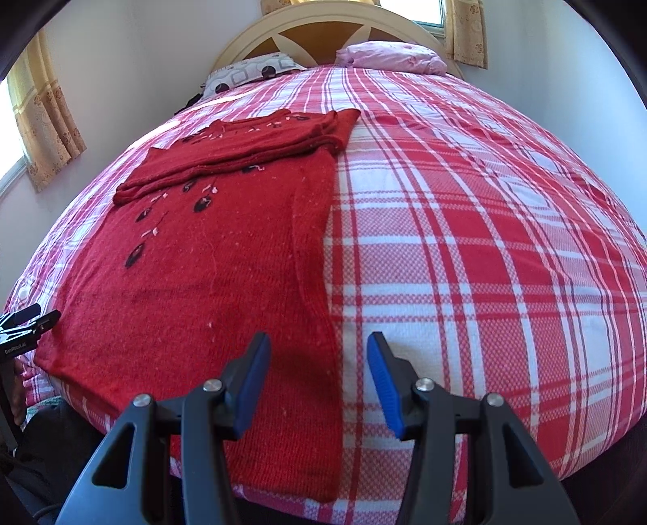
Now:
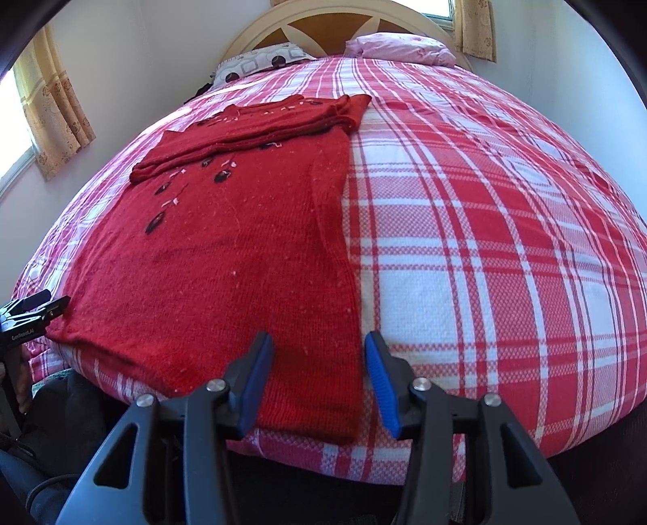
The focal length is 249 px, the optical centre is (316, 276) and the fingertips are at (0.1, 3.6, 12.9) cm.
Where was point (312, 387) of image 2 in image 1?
[291, 449]
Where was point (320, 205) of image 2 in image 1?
[298, 250]
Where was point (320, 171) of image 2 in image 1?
[301, 205]
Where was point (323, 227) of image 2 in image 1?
[301, 276]
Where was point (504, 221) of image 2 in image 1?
[501, 257]
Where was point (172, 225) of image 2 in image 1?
[151, 260]
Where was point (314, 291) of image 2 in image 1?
[293, 348]
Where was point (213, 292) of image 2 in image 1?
[190, 344]
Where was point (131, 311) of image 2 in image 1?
[113, 353]
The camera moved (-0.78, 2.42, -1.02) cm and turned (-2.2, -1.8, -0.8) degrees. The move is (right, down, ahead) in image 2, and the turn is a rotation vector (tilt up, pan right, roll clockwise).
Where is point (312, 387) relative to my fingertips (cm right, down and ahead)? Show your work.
Match in image 1: (291, 449)
Lens distortion: too large to triangulate
Depth: about 10.7 cm
Right of the camera: about -0.2 cm
Down from the camera: about 5.2 cm
Offset = (right, down, depth) - fingertips = (-0.2, 5.2, 10.7) - (0.1, 3.6, 12.9) = (-0.3, 1.6, -2.2) cm
Would the fingertips close on that exact spot? maybe
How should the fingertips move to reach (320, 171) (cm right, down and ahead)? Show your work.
Match in image 1: (301, 205)
Lens distortion: too large to triangulate
Depth: about 18.9 cm
Right of the camera: about 0.4 cm
Down from the camera: about -8.5 cm
Offset = (right, down, depth) - fingertips = (0.4, -8.5, 18.9) - (0.1, 3.6, 12.9) = (0.3, -12.1, 6.0) cm
Would the fingertips close on that exact spot? no
